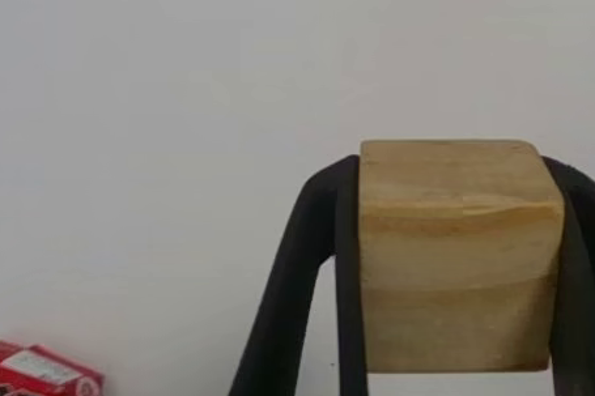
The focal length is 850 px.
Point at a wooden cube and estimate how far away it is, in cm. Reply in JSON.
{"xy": [458, 204], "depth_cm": 10.4}
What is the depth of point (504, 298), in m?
0.108
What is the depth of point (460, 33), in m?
0.291
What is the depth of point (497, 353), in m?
0.112
